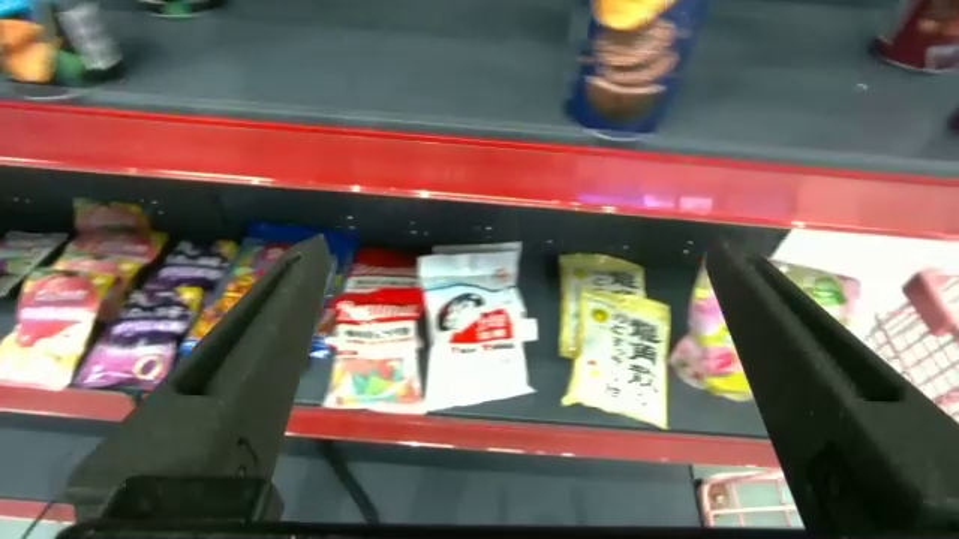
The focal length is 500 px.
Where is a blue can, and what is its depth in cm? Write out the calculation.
Position in the image: (630, 60)
Endpoints: (581, 51), (680, 75)
Apparent span = √((680 - 581)² + (75 - 51)²) = 102 px
Physical span ≈ 5.8 cm
Depth = focal length · physical span / apparent span = 500 · 5.8 / 102 = 28.4 cm
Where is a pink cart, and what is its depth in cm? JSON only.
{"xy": [914, 330], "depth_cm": 56.3}
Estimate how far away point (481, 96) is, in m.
0.339
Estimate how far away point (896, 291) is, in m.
0.580
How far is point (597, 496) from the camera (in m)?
0.950
